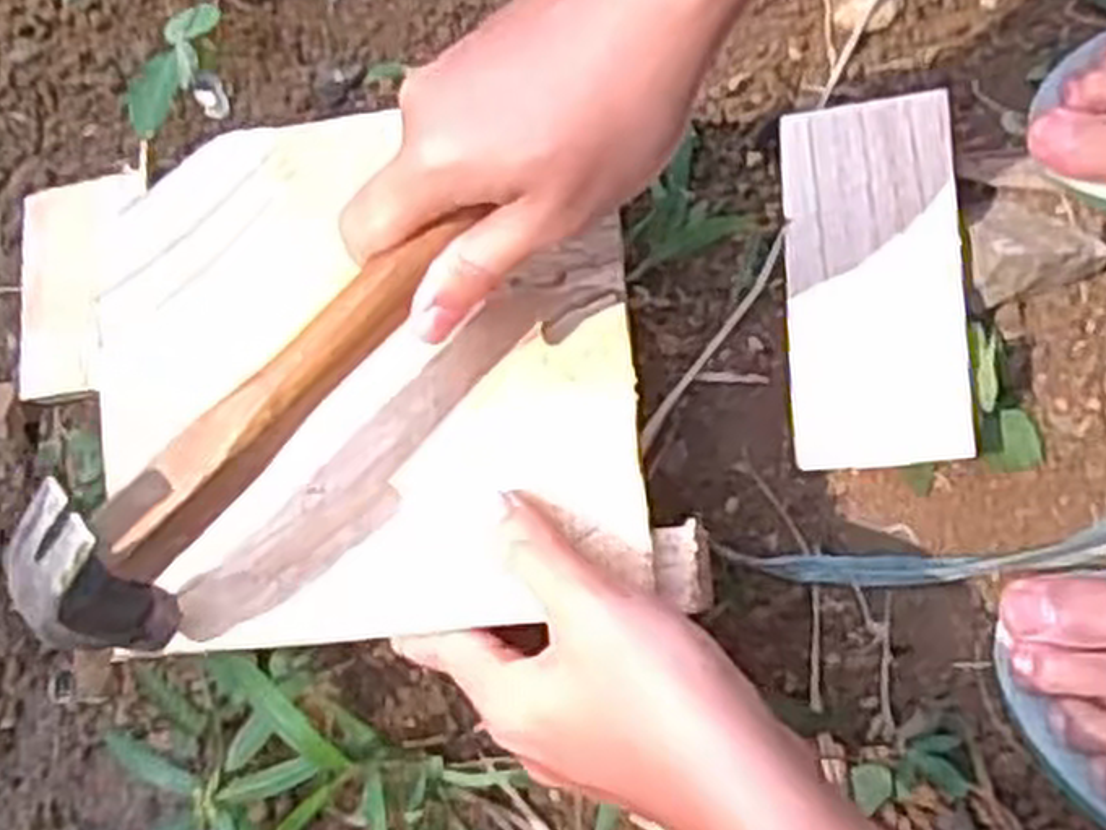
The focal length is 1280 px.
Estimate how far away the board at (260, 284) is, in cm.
48.4
